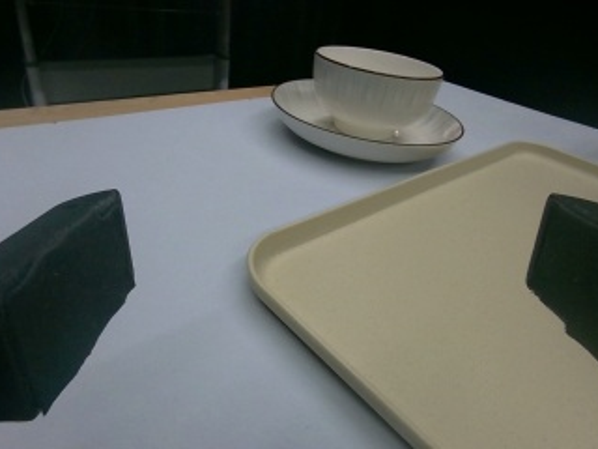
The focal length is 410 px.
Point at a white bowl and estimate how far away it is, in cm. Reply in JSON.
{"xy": [376, 86], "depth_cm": 32.0}
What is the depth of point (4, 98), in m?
1.390
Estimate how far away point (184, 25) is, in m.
1.777
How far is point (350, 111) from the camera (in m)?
0.342
